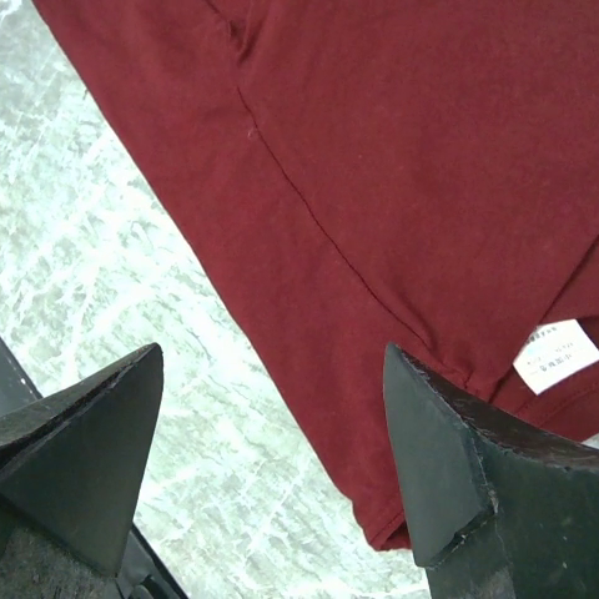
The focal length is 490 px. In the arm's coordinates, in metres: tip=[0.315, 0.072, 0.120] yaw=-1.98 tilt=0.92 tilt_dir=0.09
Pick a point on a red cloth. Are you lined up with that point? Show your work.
Red cloth: pixel (418, 175)
Spot straight below the gripper: (395, 316)
Gap right in the picture ≈ 0.009 m
Gap up in the picture ≈ 0.067 m
Picture right, in the arm's axes = (cos(yaw), sin(yaw)) = (cos(-1.98), sin(-1.98)) = (-0.398, -0.917)
Picture up, in the arm's axes = (-sin(yaw), cos(yaw)) = (0.917, -0.398)
Move = gap right × picture right + gap up × picture up = 0.009 × (-0.398, -0.917) + 0.067 × (0.917, -0.398) = (0.058, -0.035) m
Goal = tip + move = (0.315, 0.072) + (0.058, -0.035) = (0.373, 0.037) m
Distance to move = √(0.058² + (-0.035)²) = 0.068 m
Lined up (within 0.02 m)? 0.068 ≥ 0.02, so no
